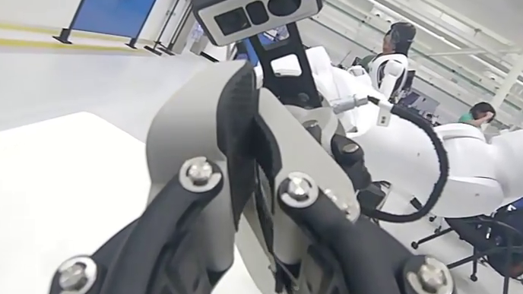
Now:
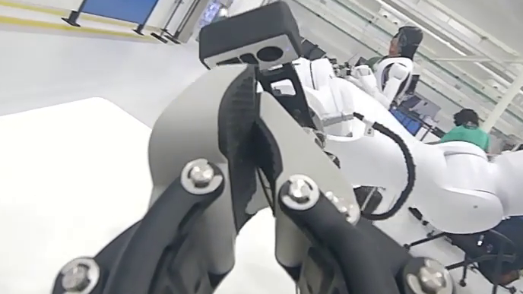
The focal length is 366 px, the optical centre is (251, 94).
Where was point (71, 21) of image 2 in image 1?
[62, 39]
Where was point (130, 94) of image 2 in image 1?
[125, 108]
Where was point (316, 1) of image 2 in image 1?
hidden
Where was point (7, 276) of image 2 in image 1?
out of view
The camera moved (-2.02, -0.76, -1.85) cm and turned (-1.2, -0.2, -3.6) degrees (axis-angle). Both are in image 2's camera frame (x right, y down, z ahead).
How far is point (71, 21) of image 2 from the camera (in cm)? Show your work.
Same point in image 1: (62, 39)
Lens distortion: small
With the camera's turn undone = (62, 39) rotated by (1.2, 0.2, 3.6) degrees = (67, 19)
Parallax in x = 67 - 71 = -4 px, too small to triangulate
Depth by eye ≈ 309.4 cm
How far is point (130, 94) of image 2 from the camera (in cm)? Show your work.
Same point in image 1: (125, 108)
Lens distortion: small
With the camera's turn undone = (125, 108) rotated by (1.2, 0.2, 3.6) degrees = (126, 92)
Parallax in x = 126 - 130 = -4 px, too small to triangulate
Depth by eye ≈ 253.5 cm
